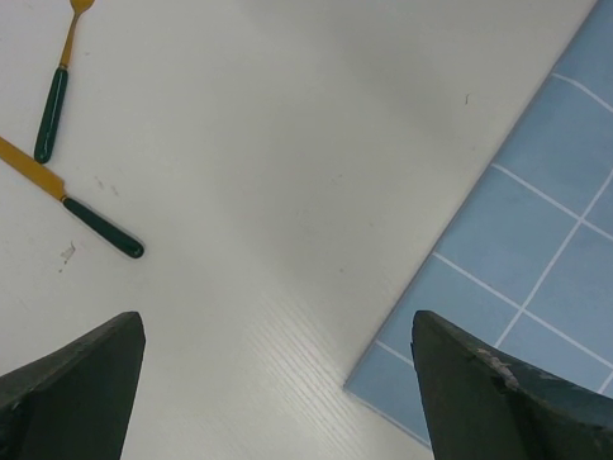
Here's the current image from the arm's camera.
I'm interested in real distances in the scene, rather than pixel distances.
straight-line distance the spot at (x=493, y=254) to the spot at (x=155, y=200): 28 cm.
the spot at (x=355, y=333) camera depth: 39 cm.
the spot at (x=503, y=407) z-depth: 9 cm.
distance from camera to the spot at (x=242, y=413): 40 cm.
distance from camera to the spot at (x=493, y=254): 39 cm.
depth of the spot at (x=155, y=200): 41 cm.
the spot at (x=394, y=331) depth from viewpoint: 39 cm.
range to the spot at (x=13, y=189): 42 cm.
